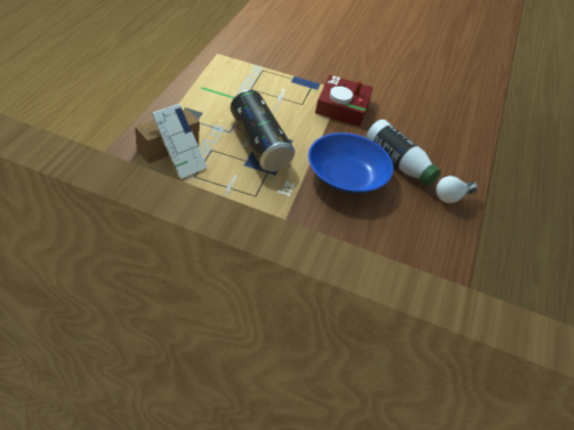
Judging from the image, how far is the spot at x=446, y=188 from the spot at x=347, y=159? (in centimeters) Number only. 15.1
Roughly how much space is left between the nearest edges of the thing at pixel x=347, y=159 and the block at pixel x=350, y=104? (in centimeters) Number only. 6.2
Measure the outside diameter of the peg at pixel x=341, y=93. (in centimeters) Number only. 3.5
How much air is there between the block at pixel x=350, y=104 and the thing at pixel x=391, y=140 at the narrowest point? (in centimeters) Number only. 3.7
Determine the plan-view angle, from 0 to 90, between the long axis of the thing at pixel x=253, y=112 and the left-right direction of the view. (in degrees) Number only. 67
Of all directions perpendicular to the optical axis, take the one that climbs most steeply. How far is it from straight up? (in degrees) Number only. 46
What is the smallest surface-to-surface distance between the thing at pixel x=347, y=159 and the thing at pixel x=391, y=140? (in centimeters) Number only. 1.0
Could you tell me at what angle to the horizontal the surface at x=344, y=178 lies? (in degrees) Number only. 0
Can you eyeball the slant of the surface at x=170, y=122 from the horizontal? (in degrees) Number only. 41
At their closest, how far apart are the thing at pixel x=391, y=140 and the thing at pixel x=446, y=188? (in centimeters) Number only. 1.0
